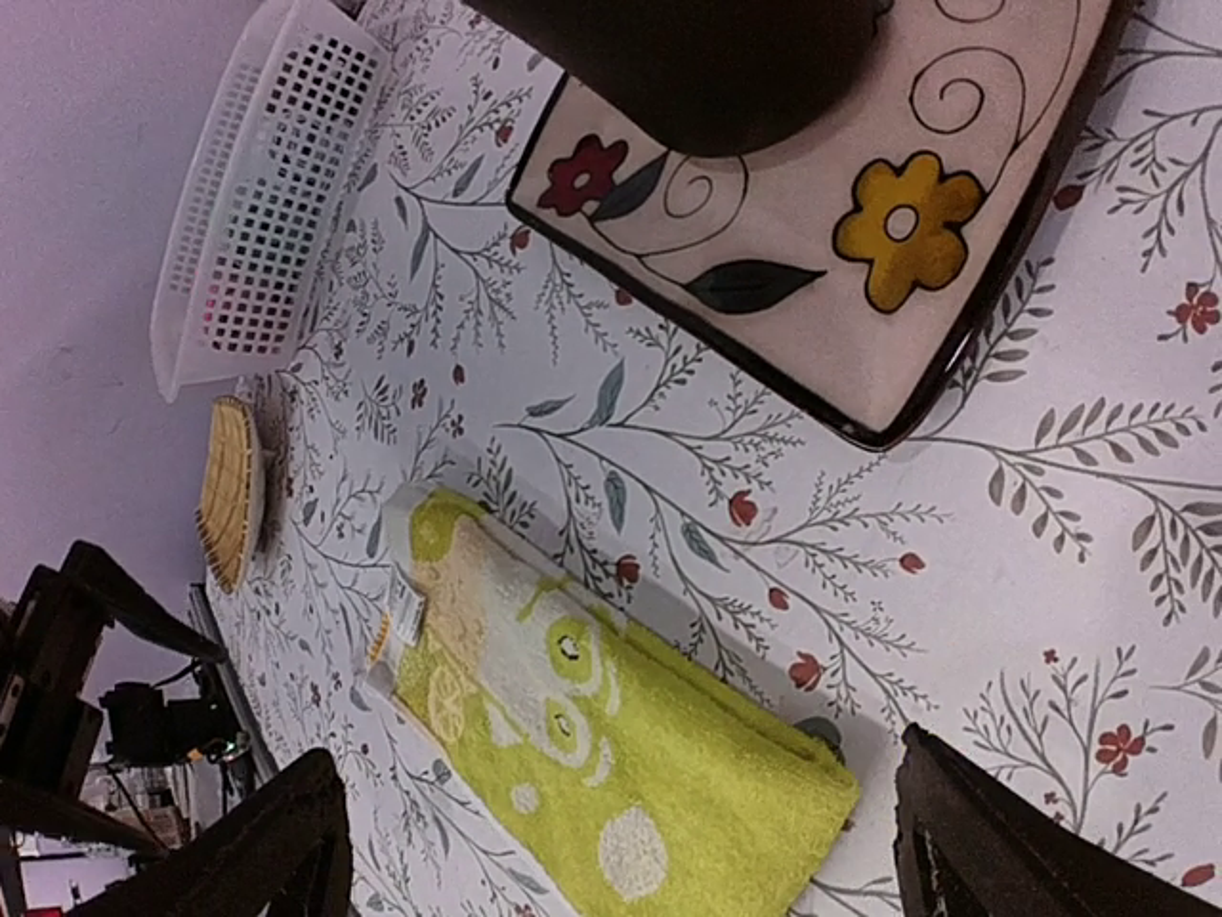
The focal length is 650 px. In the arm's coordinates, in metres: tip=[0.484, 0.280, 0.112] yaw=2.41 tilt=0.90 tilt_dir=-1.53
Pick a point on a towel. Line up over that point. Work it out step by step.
Towel: pixel (663, 797)
Spot straight below the gripper: (866, 670)
Gap right in the picture: about -0.065 m
Gap up in the picture: about -0.046 m
Picture right, in the arm's axes = (cos(yaw), sin(yaw)) = (cos(2.41), sin(2.41)) = (-0.744, 0.668)
Picture up, in the arm's axes = (-sin(yaw), cos(yaw)) = (-0.668, -0.744)
Move = gap right * picture right + gap up * picture up = -0.065 * (-0.744, 0.668) + (-0.046) * (-0.668, -0.744) = (0.079, -0.009) m
New position = tip + move = (0.484, 0.280) + (0.079, -0.009) = (0.563, 0.271) m
Distance to move = sqrt(0.079^2 + (-0.009)^2) = 0.080 m
Lined up to begin with (within 0.02 m)? 0.080 >= 0.02, so no
